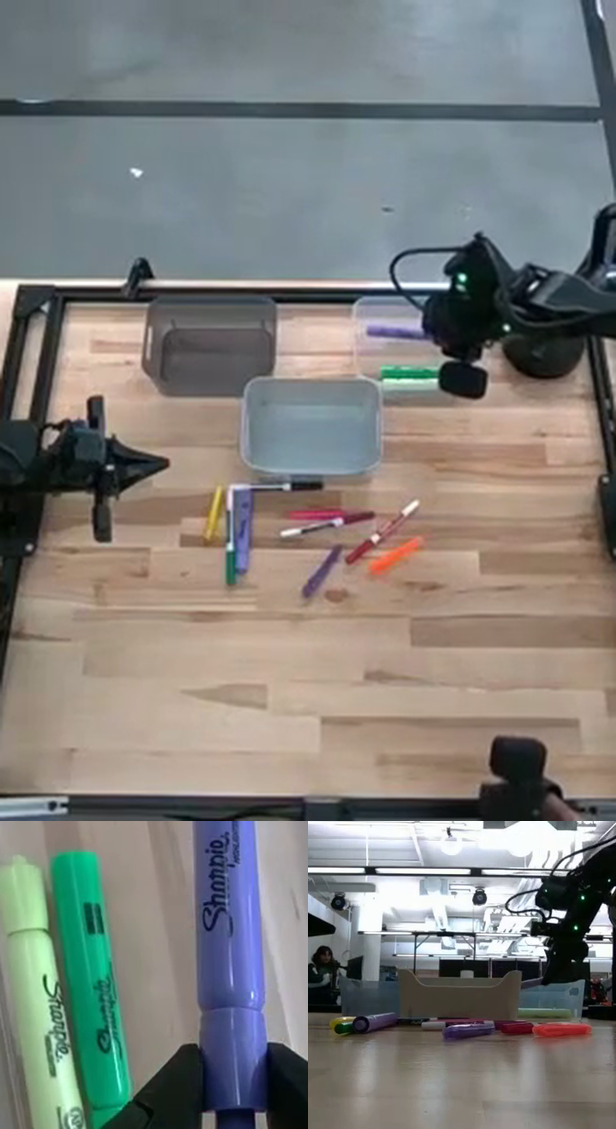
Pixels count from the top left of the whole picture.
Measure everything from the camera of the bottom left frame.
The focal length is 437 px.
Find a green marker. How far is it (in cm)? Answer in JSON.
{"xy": [93, 1000], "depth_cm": 15.5}
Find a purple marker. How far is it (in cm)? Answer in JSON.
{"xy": [230, 905], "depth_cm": 10.5}
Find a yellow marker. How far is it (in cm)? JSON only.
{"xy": [43, 1035], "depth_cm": 15.1}
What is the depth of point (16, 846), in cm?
17.3
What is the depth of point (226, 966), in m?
0.10
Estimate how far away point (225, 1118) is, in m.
0.10
